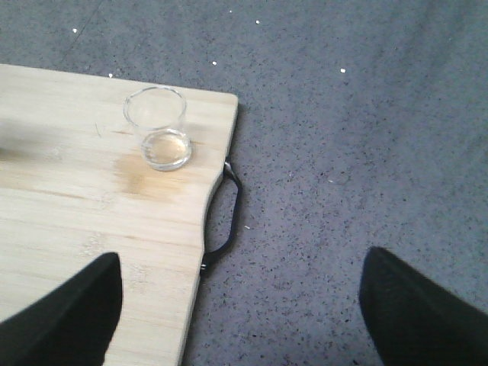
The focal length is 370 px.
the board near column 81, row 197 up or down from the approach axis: down
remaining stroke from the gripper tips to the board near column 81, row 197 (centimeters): 19.2
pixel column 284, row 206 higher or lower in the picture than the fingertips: higher
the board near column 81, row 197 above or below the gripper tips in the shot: above
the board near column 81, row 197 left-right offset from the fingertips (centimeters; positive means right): -13.6
